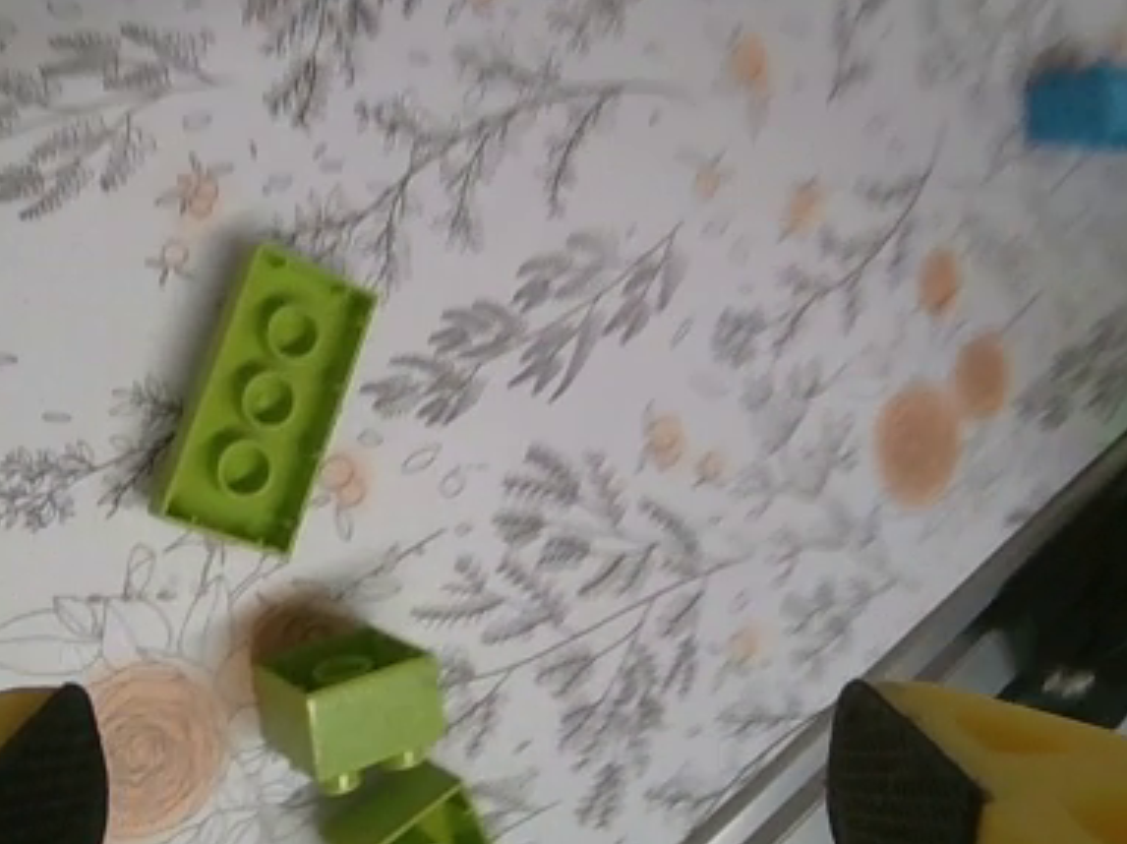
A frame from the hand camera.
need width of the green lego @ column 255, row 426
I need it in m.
The breadth of the green lego @ column 255, row 426 is about 0.032 m.
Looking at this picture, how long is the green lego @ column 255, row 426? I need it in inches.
Taking its longest dimension, the green lego @ column 255, row 426 measures about 2.5 in.
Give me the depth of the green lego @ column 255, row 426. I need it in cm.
Relative to the camera, the green lego @ column 255, row 426 sits at a depth of 25.3 cm.
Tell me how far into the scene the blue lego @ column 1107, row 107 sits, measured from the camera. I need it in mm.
The estimated depth of the blue lego @ column 1107, row 107 from the camera is 387 mm.
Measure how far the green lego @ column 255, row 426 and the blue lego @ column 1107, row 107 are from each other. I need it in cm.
Going straight from the green lego @ column 255, row 426 to the blue lego @ column 1107, row 107 covers 31.3 cm.
